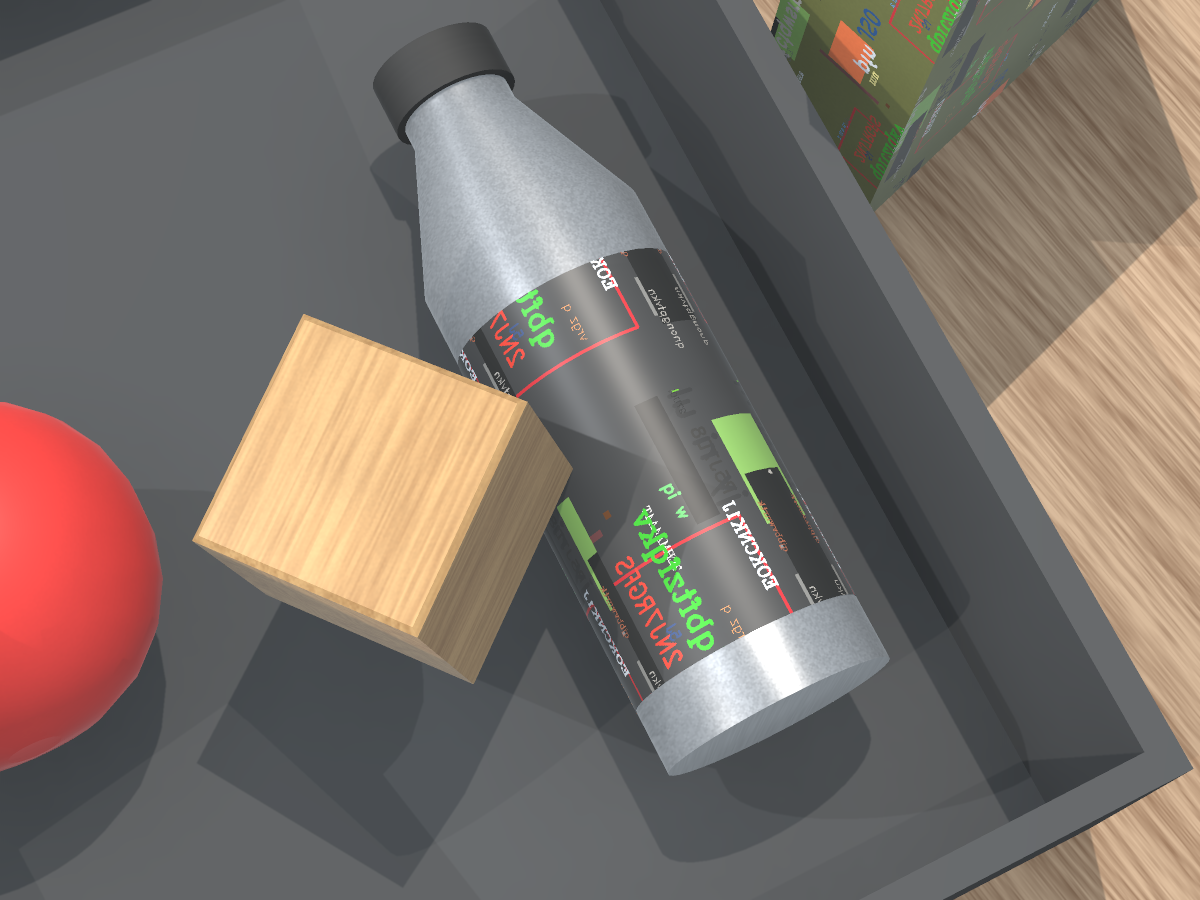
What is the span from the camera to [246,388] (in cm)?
55.3

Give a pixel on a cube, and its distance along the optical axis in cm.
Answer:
[387, 497], 45.8 cm

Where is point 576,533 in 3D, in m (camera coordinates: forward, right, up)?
(0.507, -0.005, -0.018)

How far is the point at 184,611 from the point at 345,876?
70 mm

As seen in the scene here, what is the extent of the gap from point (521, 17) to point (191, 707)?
18.7 cm

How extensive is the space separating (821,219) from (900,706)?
11.4 centimetres

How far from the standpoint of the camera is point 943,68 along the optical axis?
20.14 inches

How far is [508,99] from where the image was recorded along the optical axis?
540 mm

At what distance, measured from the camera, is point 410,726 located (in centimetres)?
53.2

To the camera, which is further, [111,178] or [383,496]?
[111,178]

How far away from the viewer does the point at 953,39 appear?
19.53 inches

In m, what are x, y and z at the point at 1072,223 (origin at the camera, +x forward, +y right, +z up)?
(0.586, 0.116, 0.055)

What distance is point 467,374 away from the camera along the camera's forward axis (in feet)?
1.729

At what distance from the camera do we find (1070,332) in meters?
0.577

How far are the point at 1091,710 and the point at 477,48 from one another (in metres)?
0.200

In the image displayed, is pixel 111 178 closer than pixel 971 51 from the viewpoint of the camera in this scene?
No

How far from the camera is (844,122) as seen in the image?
54.9 cm

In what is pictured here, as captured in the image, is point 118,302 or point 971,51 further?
point 118,302
